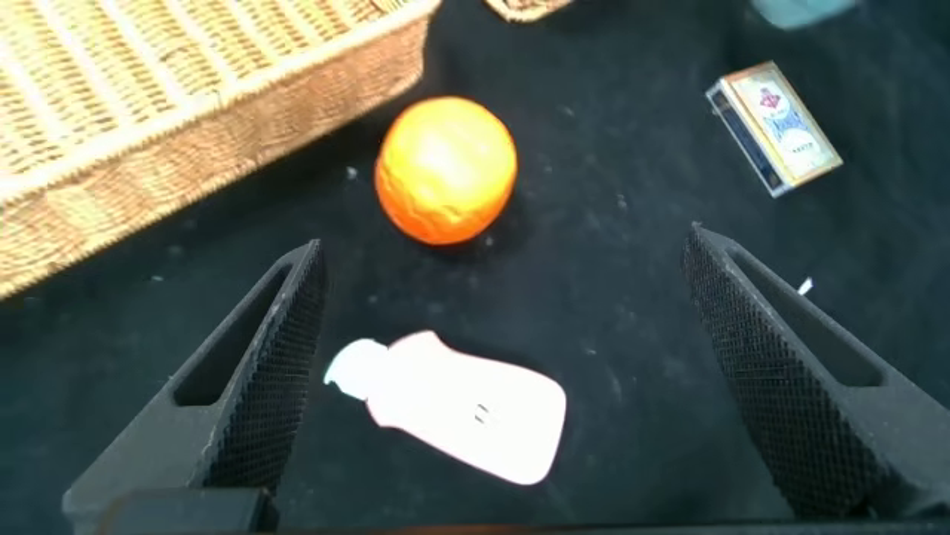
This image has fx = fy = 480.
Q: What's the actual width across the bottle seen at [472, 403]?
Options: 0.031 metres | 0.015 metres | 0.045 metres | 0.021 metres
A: 0.045 metres
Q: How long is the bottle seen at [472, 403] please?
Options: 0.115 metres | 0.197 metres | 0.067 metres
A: 0.115 metres
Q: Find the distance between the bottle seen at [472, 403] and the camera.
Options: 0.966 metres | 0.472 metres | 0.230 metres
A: 0.230 metres
